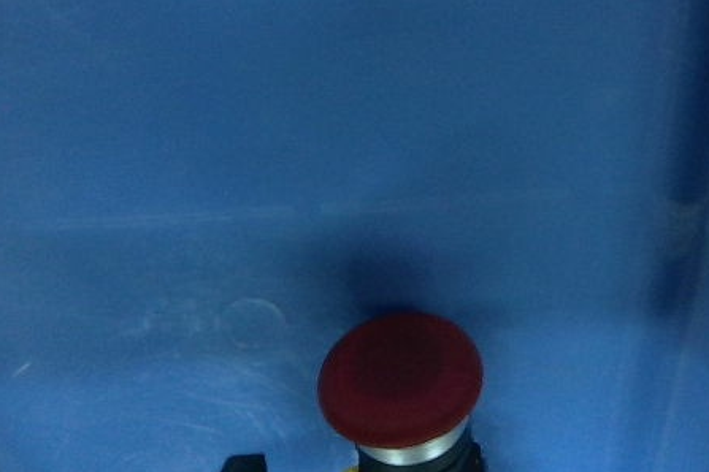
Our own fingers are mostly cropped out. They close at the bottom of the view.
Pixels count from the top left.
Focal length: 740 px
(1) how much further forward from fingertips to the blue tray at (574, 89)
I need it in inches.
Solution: 0.3 in.
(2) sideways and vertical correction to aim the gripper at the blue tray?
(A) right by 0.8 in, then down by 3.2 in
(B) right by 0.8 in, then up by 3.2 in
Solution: B
